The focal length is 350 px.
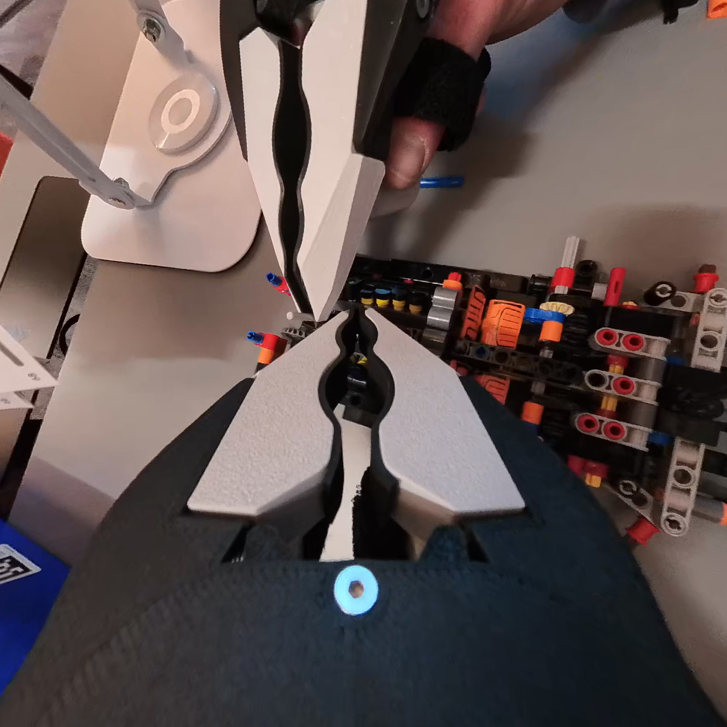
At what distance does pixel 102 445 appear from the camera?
0.242m

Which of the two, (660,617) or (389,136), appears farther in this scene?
(389,136)

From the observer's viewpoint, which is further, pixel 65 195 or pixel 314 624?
pixel 65 195

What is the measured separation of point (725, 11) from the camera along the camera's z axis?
154 millimetres

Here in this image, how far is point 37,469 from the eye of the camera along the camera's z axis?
258 millimetres

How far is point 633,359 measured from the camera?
5.01 inches

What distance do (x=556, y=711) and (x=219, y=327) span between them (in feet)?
0.737

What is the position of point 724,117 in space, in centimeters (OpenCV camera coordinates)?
(16.0, -11.0, 15.2)

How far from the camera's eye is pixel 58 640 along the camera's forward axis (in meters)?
0.049

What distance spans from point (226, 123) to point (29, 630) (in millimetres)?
313

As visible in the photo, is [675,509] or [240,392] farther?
[675,509]

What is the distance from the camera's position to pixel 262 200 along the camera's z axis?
0.437ft

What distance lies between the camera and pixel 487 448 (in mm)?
76

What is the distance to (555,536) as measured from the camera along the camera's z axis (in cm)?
6.1

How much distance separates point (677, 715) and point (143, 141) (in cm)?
36.9

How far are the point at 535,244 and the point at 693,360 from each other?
8.1 cm

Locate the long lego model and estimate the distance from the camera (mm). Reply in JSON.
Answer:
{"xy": [573, 359], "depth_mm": 139}

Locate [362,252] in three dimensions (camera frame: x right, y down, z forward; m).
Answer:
(-0.001, -0.065, 0.199)
